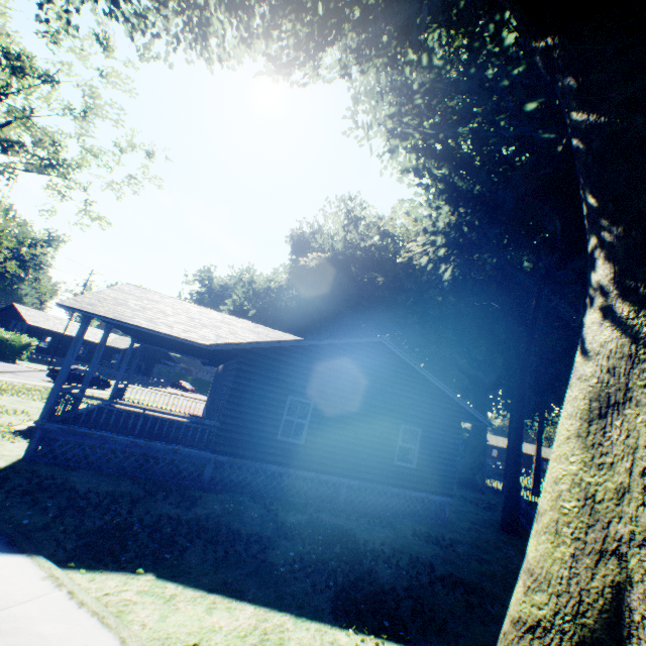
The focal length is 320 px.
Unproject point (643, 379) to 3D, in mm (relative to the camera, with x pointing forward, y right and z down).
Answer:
(5016, 4976, 870)

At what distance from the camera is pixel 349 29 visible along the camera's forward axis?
11797 millimetres

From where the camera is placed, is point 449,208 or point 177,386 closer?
point 449,208

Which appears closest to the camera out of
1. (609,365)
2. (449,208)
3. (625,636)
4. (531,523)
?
(625,636)

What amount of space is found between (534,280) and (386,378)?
14578mm

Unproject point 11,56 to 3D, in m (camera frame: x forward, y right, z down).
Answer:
(13.67, -13.18, -11.30)

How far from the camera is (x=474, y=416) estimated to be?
563 inches

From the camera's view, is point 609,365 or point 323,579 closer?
point 609,365

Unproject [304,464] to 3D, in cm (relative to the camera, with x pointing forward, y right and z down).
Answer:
(1186, -69, 521)

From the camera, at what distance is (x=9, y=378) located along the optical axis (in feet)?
74.2

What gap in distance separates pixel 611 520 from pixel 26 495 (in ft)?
36.6

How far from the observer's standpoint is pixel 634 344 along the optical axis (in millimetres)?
5266

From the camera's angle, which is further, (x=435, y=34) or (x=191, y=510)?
(x=435, y=34)

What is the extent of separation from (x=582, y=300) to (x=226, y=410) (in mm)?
15688

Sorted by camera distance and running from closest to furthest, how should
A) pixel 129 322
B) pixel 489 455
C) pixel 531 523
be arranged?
1. pixel 129 322
2. pixel 531 523
3. pixel 489 455

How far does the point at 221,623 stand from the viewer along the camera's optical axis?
490cm

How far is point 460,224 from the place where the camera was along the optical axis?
44.8 feet

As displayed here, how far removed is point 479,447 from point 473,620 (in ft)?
75.4

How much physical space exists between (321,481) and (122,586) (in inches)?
308

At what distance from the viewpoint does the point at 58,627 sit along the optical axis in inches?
158

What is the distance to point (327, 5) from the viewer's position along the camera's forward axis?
1033cm

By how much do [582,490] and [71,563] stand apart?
8.38 meters

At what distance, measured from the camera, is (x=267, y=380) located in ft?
38.9
